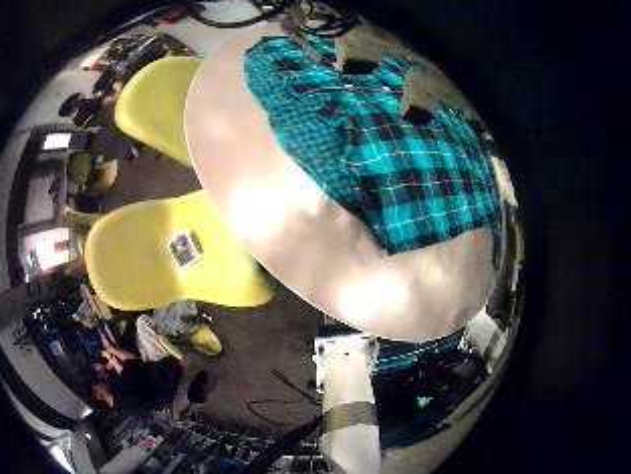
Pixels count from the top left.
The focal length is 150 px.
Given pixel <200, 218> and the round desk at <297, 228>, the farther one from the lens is pixel <200, 218>.
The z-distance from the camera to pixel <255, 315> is 101.0 cm.
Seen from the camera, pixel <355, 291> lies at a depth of 20.8 cm.
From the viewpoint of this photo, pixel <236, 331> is 100.6 cm away.
